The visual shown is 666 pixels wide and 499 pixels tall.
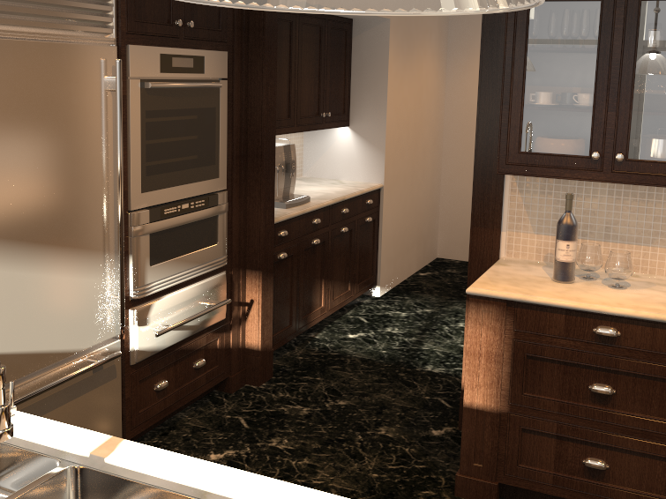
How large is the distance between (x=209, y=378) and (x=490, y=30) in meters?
2.25

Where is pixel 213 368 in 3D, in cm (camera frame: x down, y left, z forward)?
(62, 62, 417)

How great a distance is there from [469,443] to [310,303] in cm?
202

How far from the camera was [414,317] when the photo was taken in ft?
18.8

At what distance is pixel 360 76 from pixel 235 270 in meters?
2.36

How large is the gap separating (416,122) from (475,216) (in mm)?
3002

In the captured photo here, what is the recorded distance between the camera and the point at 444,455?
3708 millimetres

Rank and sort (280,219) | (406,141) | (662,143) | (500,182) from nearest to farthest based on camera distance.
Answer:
(662,143)
(500,182)
(280,219)
(406,141)

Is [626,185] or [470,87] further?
[470,87]

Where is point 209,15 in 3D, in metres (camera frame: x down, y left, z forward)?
(-1.14, 0.60, 3.72)

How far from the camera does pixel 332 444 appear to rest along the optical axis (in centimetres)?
378

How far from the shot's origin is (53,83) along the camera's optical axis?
2864 millimetres

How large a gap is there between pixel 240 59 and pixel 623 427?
2510mm

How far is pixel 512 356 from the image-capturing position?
316cm

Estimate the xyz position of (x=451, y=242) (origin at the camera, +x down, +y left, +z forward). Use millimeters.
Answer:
(-74, -1142, 7511)

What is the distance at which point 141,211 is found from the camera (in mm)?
3409

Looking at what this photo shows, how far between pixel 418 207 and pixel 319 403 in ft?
9.91

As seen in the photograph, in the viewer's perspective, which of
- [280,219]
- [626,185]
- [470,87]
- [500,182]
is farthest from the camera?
[470,87]

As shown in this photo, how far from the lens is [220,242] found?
13.2ft

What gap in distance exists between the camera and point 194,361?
400 centimetres

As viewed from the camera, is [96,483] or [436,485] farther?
[436,485]

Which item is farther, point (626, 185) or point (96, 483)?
point (626, 185)

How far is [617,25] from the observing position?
302 centimetres
